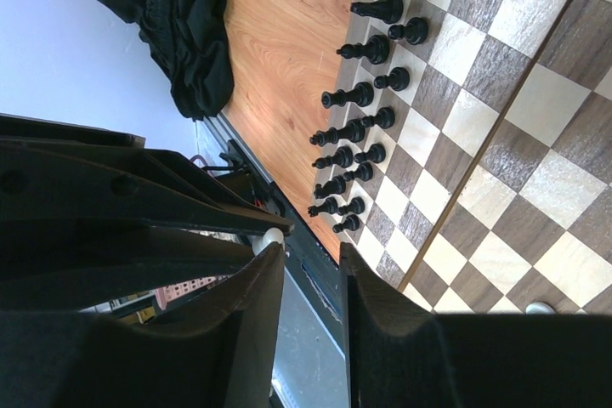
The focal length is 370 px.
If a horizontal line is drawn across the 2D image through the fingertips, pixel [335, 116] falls above it.
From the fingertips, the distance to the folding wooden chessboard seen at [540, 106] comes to 5.2 in.
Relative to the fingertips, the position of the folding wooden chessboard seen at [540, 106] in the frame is higher.
